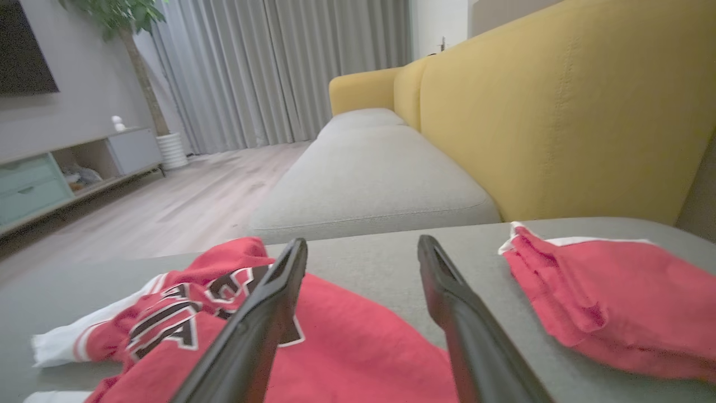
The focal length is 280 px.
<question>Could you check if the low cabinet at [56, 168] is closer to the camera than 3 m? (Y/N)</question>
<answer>Y</answer>
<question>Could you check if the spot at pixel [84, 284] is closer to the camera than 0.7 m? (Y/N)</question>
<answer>Y</answer>
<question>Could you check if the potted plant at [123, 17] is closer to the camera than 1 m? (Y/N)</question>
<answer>N</answer>
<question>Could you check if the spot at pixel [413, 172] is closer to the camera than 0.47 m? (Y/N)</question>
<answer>N</answer>
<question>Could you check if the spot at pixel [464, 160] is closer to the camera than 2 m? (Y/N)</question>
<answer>Y</answer>
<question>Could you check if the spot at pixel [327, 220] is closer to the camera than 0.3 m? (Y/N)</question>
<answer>N</answer>
